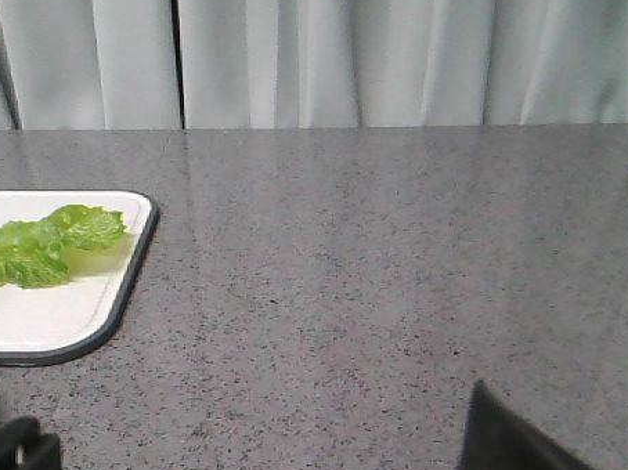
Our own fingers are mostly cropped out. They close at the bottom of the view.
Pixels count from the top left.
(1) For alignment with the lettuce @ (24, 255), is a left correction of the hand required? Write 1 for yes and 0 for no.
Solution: 1
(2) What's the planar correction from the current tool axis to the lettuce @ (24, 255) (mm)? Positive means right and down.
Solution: -168, 92
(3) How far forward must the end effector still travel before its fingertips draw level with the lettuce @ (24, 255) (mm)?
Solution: 378
